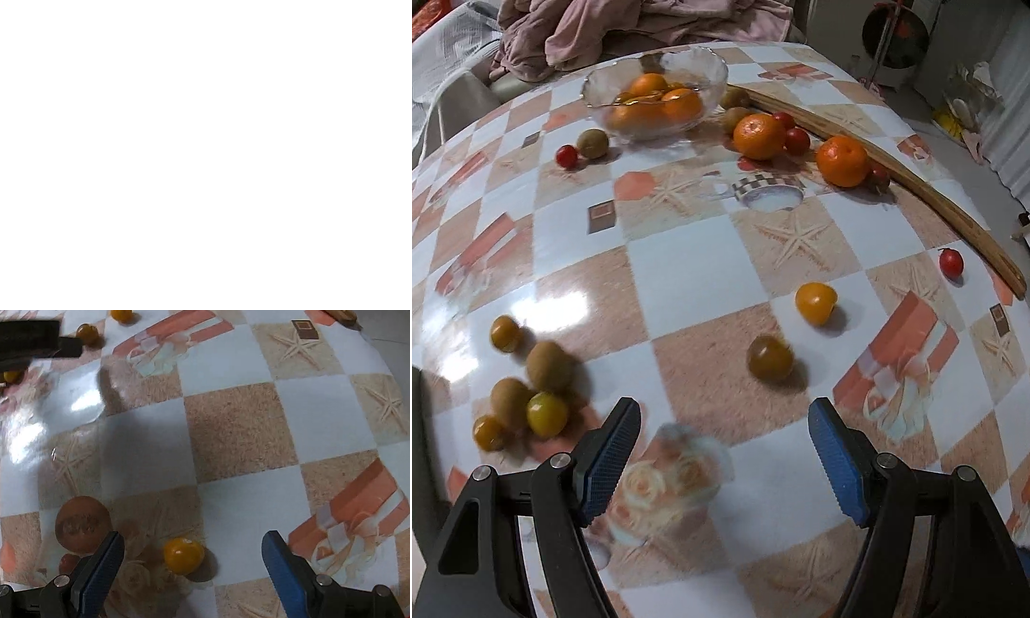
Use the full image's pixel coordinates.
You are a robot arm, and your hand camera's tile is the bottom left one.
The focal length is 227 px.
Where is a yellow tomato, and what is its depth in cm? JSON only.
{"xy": [183, 555], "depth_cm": 11.6}
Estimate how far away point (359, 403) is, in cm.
13.0
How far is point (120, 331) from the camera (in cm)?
17.6
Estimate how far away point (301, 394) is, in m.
0.14
